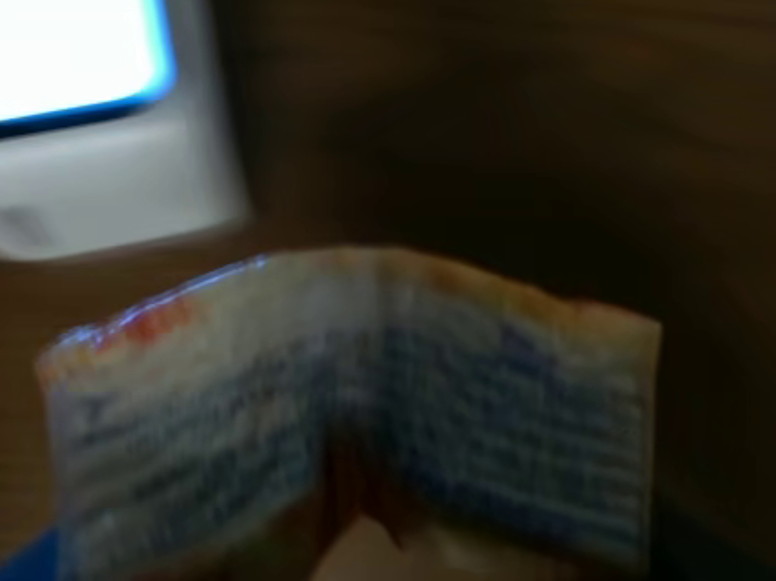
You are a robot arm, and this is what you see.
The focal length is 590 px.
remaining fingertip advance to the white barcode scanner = 12.2cm
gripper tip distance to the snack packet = 2.7cm
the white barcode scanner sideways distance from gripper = left by 10.0cm
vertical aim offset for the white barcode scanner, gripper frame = up by 5.9cm
